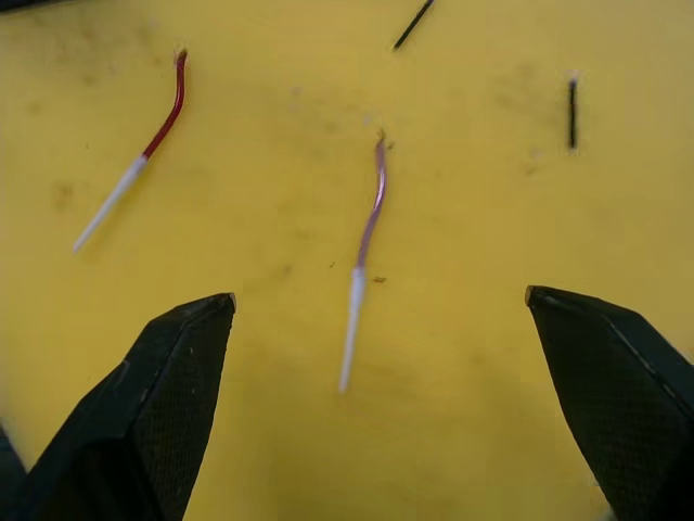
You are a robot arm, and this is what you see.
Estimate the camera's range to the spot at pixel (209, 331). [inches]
3.4

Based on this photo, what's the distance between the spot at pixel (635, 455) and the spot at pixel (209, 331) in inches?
3.1

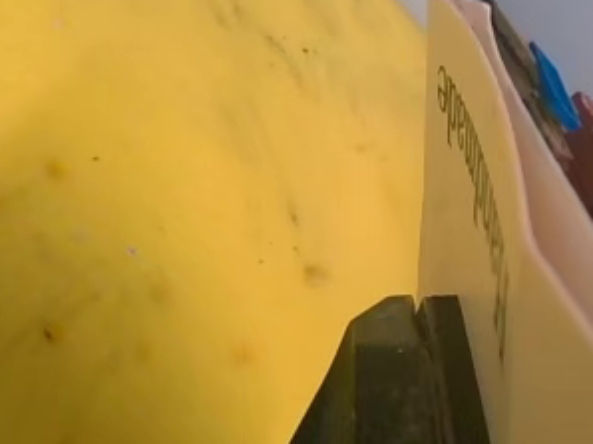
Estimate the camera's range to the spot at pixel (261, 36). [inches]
10.0

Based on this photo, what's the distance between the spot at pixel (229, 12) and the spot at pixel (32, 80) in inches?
3.7

